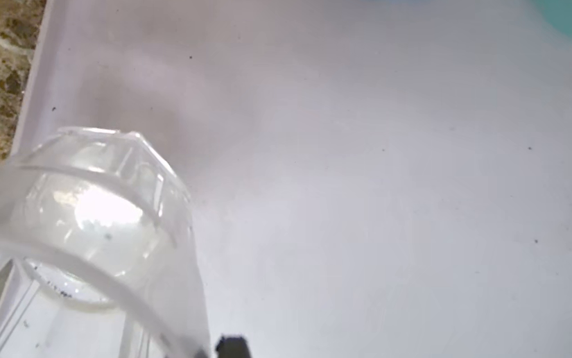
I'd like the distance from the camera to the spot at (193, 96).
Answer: 20.1 cm.
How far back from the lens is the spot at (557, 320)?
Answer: 23.7 cm.
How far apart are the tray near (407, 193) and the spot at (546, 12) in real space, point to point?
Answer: 9.1 cm.
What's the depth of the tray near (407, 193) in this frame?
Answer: 21.9 cm.
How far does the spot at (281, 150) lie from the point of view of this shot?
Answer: 20.9 cm.
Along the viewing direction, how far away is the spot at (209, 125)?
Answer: 20.4 cm.
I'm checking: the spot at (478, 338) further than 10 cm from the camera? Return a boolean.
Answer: True
